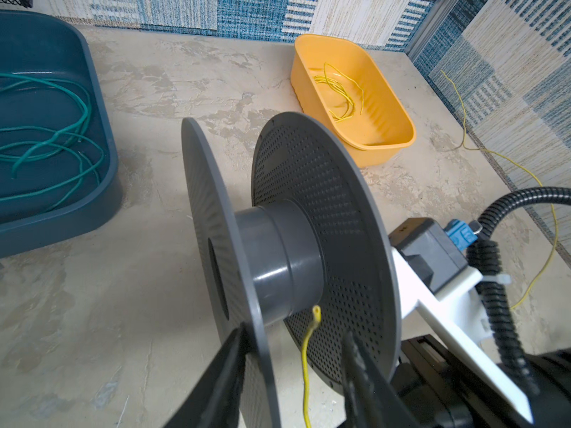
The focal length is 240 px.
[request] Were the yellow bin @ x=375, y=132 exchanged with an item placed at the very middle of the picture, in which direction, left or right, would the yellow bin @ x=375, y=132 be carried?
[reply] left
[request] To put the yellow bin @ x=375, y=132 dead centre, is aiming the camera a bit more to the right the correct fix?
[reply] yes
